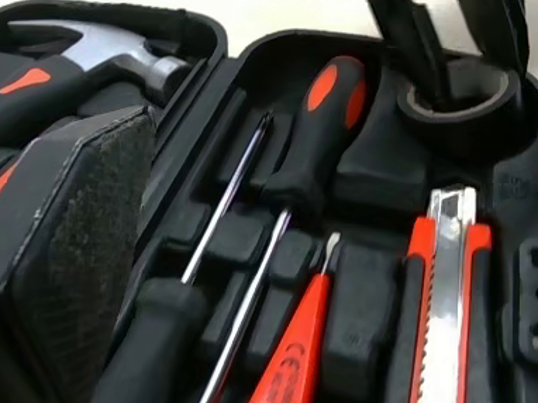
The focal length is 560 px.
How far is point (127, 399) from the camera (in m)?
0.152
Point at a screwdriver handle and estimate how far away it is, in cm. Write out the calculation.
Location: (333, 104)
Endpoints: (294, 122), (347, 144)
Apparent span = sqrt((347 - 294)**2 + (144 - 122)**2) = 57 px
Actual span ~ 2.4 cm
Depth = focal length * actual span / apparent span = 560 * 2.4 / 57 = 23.6 cm
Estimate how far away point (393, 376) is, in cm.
16.5
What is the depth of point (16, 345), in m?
0.059
